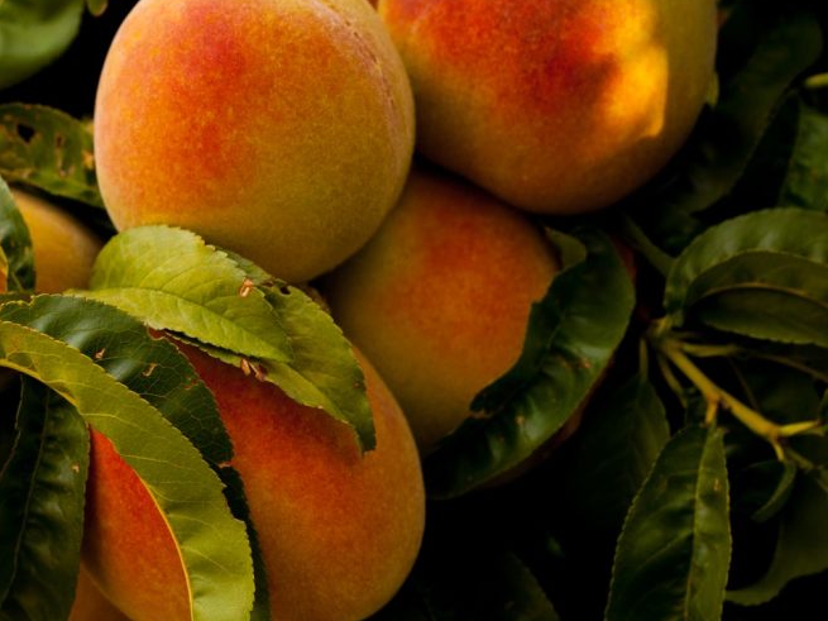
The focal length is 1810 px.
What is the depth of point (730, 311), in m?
0.384
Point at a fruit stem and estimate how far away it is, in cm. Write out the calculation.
Location: (722, 396)
Opposite edges: (656, 342), (785, 449)
Apparent size = √((785 - 656)² + (449 - 342)²) = 168 px
Physical size ≈ 3.6 cm
Distance = focal length × physical size / apparent size = 1810 × 3.6 / 168 = 38.8 cm
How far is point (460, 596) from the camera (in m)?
0.391
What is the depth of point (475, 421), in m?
0.379
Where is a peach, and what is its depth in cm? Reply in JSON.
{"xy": [551, 33], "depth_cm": 37.8}
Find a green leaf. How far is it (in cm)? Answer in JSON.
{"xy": [170, 399], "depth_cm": 32.9}
